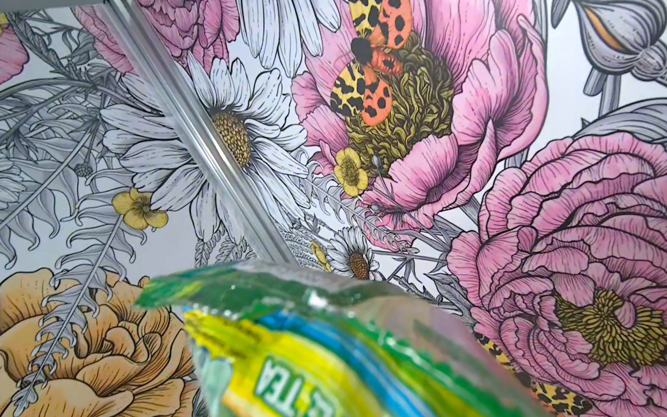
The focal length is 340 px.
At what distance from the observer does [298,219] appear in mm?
597

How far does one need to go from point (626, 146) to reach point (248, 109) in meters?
0.481

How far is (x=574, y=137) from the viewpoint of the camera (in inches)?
10.45

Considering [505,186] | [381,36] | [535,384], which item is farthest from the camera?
[535,384]

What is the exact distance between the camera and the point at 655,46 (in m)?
0.211

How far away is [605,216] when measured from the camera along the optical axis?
26.9 cm

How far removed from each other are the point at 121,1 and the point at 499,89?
23.33 inches

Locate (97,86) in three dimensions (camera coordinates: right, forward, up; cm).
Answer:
(-33.9, 57.9, 16.5)

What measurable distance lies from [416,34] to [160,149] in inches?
17.82

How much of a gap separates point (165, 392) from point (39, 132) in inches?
14.61

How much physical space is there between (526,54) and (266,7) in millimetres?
312

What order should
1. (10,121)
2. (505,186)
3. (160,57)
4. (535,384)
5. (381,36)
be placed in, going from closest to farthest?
(505,186)
(381,36)
(535,384)
(10,121)
(160,57)

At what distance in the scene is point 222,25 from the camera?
507 mm

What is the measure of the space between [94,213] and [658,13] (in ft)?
2.126

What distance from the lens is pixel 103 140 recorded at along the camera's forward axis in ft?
1.855

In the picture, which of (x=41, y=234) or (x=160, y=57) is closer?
(x=41, y=234)

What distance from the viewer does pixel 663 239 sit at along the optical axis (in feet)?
0.803

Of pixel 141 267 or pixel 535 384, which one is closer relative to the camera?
pixel 535 384

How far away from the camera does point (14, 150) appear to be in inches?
19.97

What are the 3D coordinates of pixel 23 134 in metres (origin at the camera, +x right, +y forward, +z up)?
(-0.391, 0.517, 0.087)

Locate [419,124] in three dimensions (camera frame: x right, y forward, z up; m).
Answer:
(0.094, 0.364, 0.083)

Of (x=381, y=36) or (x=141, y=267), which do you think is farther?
(x=141, y=267)

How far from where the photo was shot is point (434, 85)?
0.336 meters
